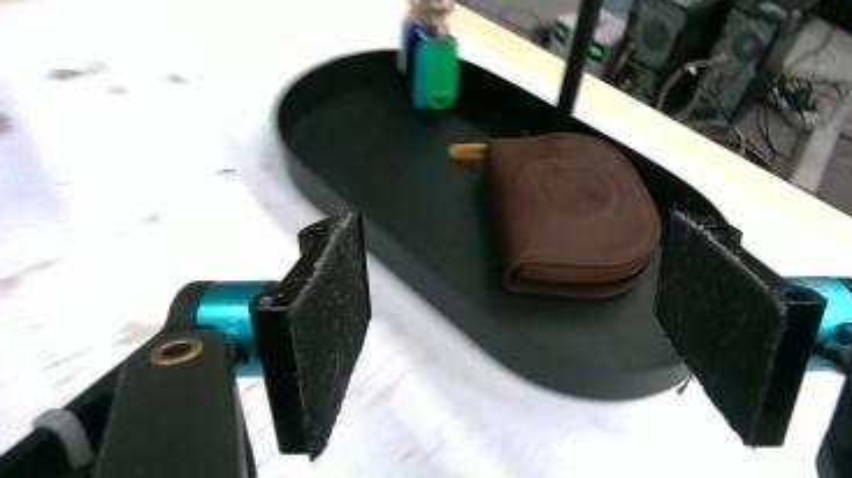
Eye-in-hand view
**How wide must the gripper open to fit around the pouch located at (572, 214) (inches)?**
3.4 inches

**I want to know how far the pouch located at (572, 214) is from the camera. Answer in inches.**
10.4 inches

